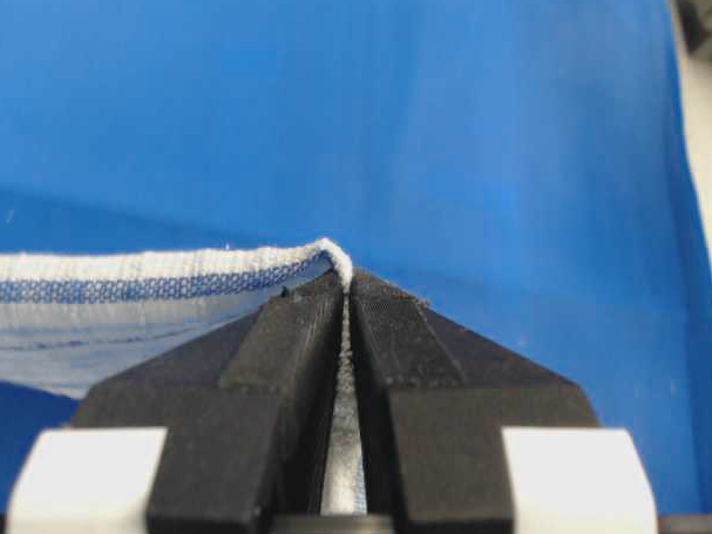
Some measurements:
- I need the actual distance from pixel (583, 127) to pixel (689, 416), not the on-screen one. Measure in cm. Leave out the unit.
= 16.2
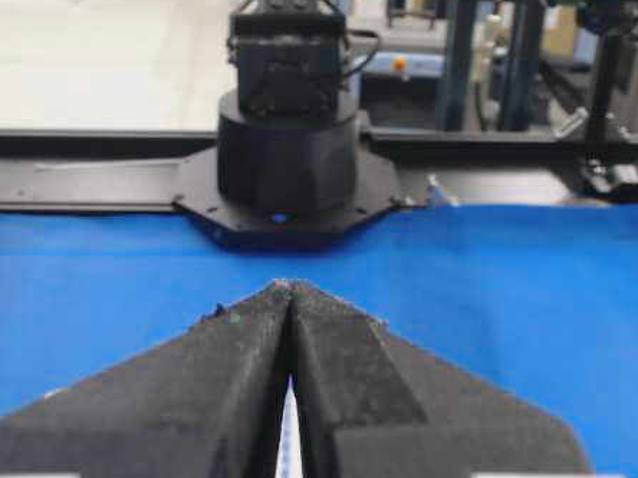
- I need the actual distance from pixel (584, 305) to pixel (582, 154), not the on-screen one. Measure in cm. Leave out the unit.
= 30.2
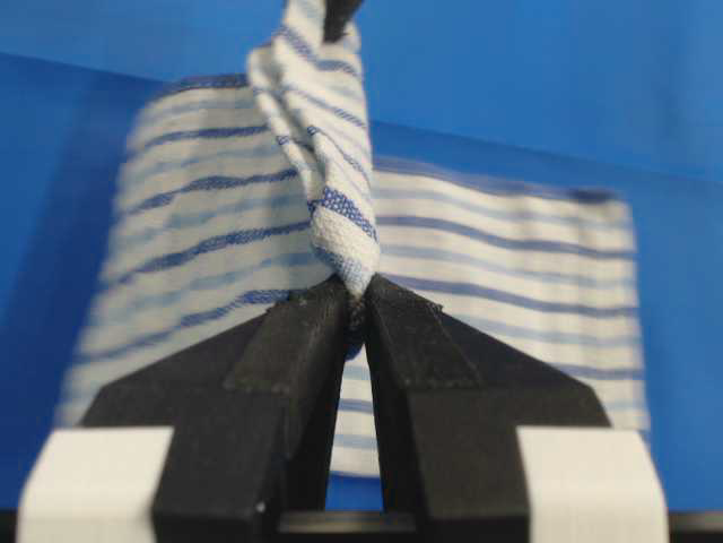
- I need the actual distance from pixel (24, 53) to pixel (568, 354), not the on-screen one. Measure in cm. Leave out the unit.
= 26.8
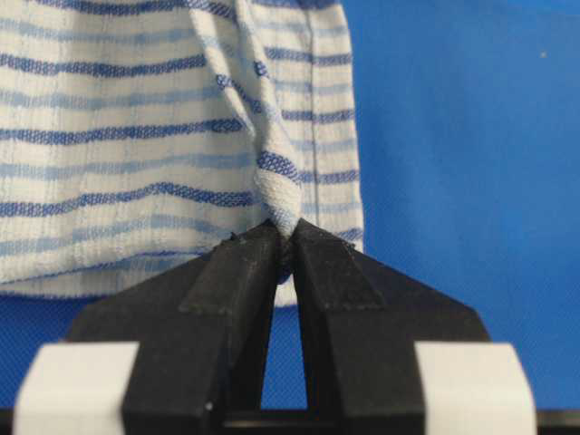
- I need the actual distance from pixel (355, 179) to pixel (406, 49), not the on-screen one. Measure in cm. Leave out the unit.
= 7.5
